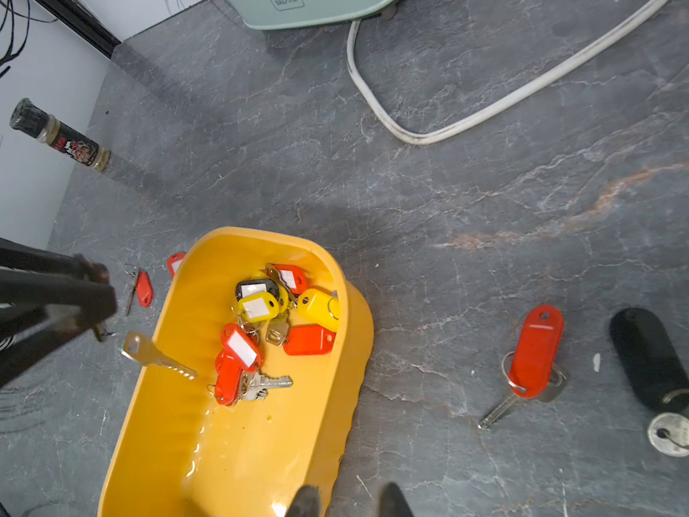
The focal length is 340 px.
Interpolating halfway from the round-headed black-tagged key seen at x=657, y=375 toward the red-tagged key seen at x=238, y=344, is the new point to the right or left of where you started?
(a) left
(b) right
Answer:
a
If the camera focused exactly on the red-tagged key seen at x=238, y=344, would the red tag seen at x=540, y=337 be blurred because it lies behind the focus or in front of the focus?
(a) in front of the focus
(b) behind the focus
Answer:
a
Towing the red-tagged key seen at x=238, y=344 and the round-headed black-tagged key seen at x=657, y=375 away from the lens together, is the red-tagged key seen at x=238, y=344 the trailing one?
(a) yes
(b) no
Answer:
b
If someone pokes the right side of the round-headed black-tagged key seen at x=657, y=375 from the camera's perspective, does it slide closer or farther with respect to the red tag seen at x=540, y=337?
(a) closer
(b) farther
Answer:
a
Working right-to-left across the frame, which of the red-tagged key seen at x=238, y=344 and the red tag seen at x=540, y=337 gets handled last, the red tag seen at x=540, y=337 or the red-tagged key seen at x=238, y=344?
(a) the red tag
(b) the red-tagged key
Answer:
b
